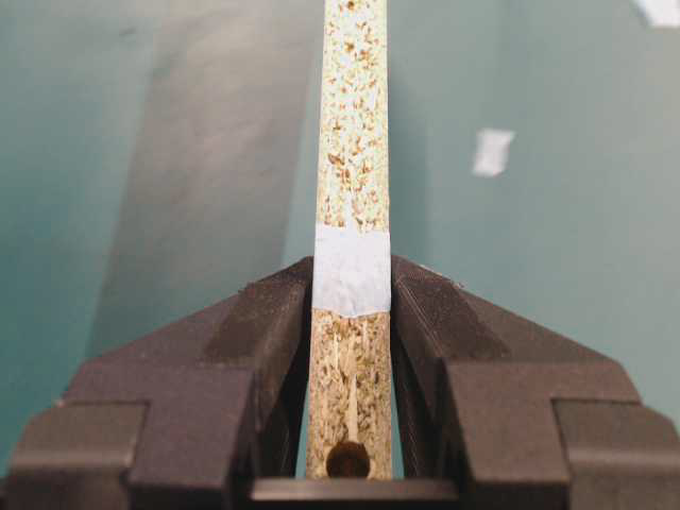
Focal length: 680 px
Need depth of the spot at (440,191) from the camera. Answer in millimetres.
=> 266 mm, roughly.
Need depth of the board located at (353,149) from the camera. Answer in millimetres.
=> 141 mm, roughly.
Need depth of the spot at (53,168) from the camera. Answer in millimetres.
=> 256 mm, roughly.
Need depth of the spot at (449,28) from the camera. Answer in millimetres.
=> 293 mm, roughly.
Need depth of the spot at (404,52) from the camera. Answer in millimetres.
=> 289 mm, roughly.
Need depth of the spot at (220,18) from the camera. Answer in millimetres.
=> 280 mm, roughly.
